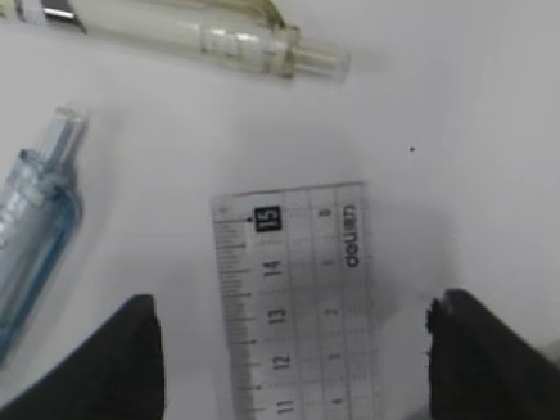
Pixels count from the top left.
At what distance from the camera does the beige pen near (183,17) appear? Answer: 0.124 meters.
Is the surface at (493,346) or is the blue pen near (8,267) the farther one from the camera? Answer: The blue pen near (8,267).
Camera distance of the surface at (445,67)? Answer: 0.134 meters.
Of the surface at (130,361) and the surface at (195,357), which is a longer way from the camera? Answer: The surface at (195,357).
Estimate how far from the lens the surface at (12,55) is. Answer: 0.135 meters.
